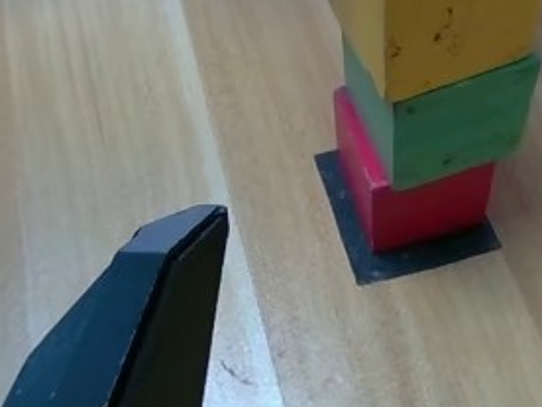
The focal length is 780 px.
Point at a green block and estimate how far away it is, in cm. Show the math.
Position in the image: (464, 124)
Endpoints: (359, 115), (524, 125)
Size in the image = sqrt((524 - 359)^2 + (125 - 115)^2) = 165 px
Physical size: about 4.6 cm
Distance = focal length * physical size / size in the image = 780 * 4.6 / 165 = 21.7 cm
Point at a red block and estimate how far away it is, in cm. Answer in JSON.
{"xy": [442, 207], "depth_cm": 24.4}
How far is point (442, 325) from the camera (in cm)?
24.2
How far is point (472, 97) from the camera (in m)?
0.196
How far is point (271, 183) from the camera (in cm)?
27.1
